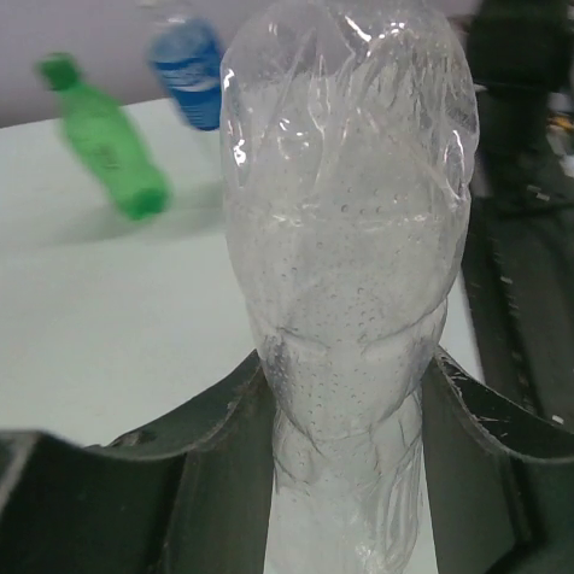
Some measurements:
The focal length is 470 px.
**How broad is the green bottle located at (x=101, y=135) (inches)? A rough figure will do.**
about 2 inches

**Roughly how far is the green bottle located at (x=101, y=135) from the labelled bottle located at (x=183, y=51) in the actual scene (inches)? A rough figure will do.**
about 5 inches

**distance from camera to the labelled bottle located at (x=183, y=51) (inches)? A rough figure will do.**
about 14 inches

